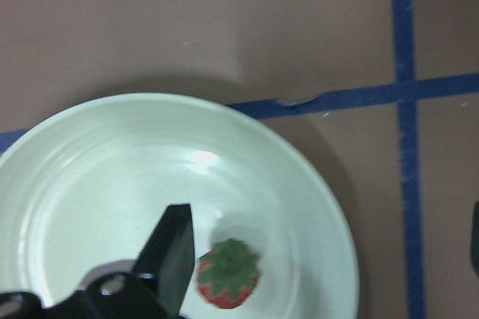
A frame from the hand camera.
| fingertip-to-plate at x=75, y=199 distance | 14.8 cm |
